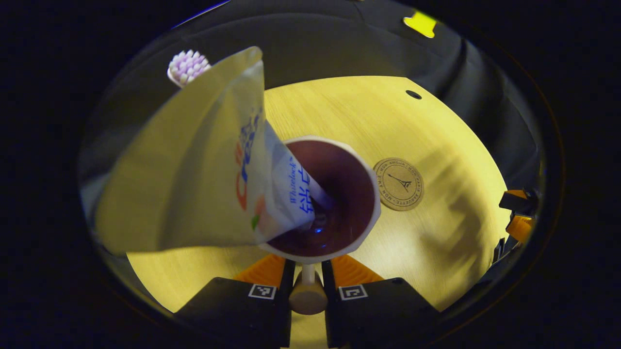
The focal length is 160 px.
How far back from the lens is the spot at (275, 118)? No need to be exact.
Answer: Depth: 0.26 metres.
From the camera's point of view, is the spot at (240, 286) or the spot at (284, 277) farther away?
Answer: Probably the spot at (284, 277).
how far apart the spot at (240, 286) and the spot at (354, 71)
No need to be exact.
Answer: roughly 0.50 metres
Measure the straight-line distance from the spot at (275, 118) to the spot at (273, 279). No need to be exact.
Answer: Looks like 0.28 metres.
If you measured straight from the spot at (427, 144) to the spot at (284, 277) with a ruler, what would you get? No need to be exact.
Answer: Approximately 0.34 metres.
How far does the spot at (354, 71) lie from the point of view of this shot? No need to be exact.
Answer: Looks like 0.31 metres.
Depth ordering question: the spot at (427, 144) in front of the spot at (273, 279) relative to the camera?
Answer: nope
